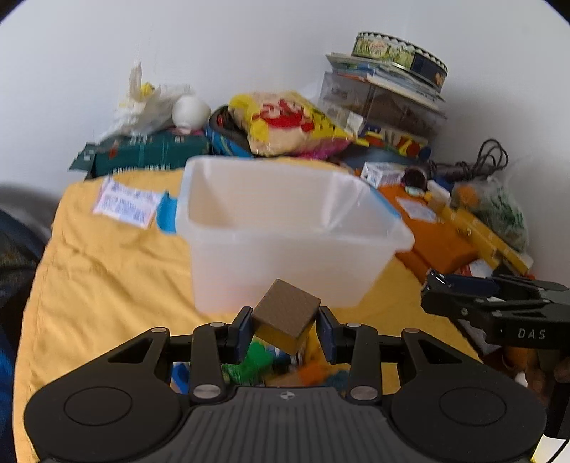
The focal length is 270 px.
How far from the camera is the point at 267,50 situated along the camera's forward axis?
0.58 meters

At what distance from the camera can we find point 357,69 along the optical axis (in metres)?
0.52

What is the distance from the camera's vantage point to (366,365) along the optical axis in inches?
2.81

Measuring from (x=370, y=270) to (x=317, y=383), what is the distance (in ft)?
0.50

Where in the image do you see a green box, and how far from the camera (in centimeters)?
(150,152), 48.5 centimeters

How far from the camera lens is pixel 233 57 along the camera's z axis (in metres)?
0.56

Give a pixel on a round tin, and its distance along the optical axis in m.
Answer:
(399, 54), 0.430 m

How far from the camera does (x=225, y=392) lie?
60 millimetres

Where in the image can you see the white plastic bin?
[285, 249]

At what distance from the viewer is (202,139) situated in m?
0.55

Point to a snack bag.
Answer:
(285, 121)

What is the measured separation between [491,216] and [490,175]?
132 millimetres

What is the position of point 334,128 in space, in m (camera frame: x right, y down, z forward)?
(0.119, -0.292, 0.573)

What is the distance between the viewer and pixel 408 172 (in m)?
0.60

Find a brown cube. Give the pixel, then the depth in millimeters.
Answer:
(285, 313), 135 millimeters

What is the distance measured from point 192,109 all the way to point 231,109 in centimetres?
11.3

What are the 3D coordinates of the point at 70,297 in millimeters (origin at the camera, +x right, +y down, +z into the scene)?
(-274, 58, 254)

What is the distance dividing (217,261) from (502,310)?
250mm

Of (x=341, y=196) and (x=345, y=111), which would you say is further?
(x=345, y=111)

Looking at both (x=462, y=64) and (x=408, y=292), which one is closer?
(x=408, y=292)

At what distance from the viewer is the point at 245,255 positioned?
0.843ft

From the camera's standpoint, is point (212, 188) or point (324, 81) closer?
point (212, 188)
